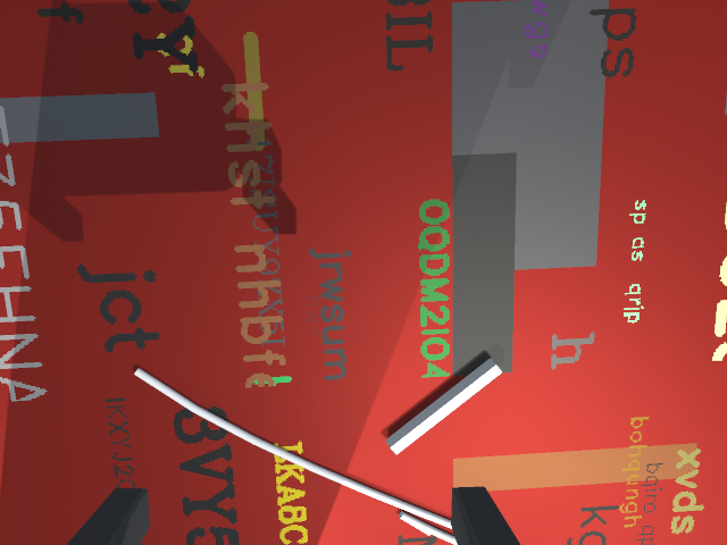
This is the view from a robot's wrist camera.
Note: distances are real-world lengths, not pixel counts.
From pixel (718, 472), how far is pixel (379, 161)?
22.3 cm

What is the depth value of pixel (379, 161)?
23.4 cm

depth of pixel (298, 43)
22.2 cm

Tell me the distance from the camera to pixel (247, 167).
22.9 cm

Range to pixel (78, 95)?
21.8 cm

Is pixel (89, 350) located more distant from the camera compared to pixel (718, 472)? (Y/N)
N

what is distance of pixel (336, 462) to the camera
25.9 cm

